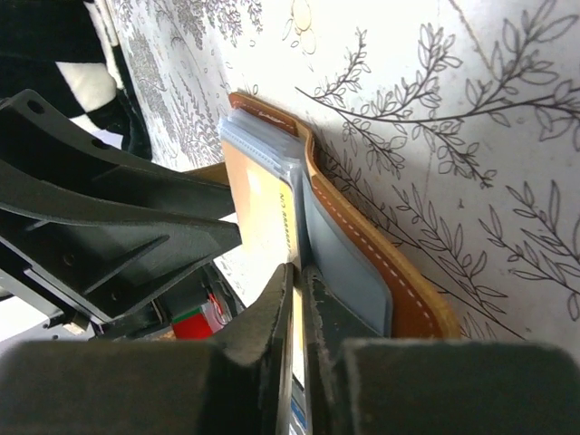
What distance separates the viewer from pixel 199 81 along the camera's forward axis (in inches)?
9.08

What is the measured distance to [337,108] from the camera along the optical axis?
118mm

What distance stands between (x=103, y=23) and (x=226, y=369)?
0.490 m

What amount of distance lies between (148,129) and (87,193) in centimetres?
33.6

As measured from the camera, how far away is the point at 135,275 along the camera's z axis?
20.2 cm

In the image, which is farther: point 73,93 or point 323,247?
point 73,93

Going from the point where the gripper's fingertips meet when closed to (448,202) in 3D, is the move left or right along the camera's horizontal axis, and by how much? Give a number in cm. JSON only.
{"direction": "right", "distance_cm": 3.4}

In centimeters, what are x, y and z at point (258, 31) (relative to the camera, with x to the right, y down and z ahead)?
(-1.1, -6.8, 14.3)

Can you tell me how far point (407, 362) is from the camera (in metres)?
0.031

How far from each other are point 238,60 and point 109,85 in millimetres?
380

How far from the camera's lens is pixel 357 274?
11.6 centimetres

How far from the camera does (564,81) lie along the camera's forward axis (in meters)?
0.060

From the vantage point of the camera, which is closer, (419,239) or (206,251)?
(419,239)

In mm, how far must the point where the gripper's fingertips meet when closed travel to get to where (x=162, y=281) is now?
87

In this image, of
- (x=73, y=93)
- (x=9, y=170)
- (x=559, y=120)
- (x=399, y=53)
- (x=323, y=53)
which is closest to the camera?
(x=559, y=120)

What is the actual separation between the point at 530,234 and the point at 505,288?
1.7cm

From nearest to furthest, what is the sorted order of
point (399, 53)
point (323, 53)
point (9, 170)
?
1. point (399, 53)
2. point (323, 53)
3. point (9, 170)

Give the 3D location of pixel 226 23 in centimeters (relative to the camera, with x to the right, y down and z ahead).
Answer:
(-2.7, -8.1, 16.5)

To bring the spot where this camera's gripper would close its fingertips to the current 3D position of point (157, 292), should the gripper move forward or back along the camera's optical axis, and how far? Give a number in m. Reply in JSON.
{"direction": "forward", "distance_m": 0.052}

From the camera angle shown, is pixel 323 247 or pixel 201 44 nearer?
pixel 323 247

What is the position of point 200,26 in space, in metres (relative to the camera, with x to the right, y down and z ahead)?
(-0.044, -0.094, 0.195)

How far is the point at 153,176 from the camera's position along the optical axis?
0.204 meters

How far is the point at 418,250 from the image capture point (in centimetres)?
11.0

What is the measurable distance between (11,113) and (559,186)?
8.48 inches

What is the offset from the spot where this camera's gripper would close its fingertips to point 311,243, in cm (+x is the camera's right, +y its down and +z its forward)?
(0.4, -1.1, -1.3)

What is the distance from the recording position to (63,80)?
44.8cm

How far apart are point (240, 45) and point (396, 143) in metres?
0.093
